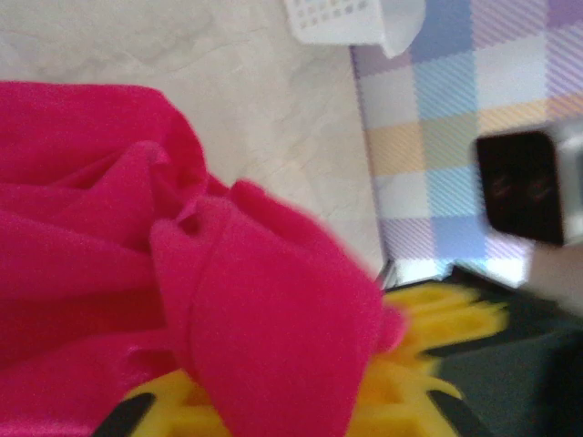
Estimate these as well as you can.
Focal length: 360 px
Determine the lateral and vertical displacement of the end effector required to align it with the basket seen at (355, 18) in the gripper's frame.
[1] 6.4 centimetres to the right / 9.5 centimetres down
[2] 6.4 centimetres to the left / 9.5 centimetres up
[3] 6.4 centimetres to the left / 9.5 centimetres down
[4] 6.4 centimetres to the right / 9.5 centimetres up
4
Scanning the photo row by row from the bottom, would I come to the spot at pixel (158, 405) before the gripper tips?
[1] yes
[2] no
1
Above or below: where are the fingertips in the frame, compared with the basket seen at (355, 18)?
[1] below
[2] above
1
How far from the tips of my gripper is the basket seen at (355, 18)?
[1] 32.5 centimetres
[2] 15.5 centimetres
1
